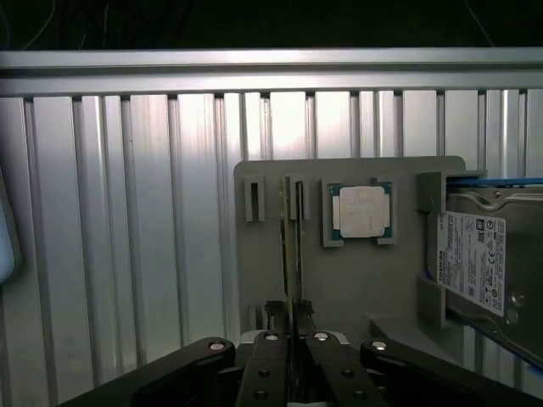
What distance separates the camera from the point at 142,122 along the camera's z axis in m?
0.285

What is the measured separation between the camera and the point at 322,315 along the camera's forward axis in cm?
29.2

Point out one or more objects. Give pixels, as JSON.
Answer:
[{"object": "ram", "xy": [293, 246]}]

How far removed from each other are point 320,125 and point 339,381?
243 mm

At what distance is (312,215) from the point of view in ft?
0.939

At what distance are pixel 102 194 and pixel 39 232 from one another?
0.062 metres

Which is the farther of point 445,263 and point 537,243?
point 445,263

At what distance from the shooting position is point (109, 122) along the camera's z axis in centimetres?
28.2

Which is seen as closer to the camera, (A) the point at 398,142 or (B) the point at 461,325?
(B) the point at 461,325

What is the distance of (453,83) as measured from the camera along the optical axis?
0.982 ft

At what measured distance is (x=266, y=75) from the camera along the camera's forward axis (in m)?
0.288

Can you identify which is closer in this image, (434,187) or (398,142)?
(434,187)

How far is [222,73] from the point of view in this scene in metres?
0.286

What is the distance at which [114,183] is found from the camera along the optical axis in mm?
285

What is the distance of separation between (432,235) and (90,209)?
0.954 feet

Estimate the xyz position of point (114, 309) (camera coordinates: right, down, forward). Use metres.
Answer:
(-0.137, 0.090, 0.290)

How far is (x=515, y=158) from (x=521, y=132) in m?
0.025

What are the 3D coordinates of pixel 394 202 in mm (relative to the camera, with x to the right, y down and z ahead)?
(104, -5, 280)
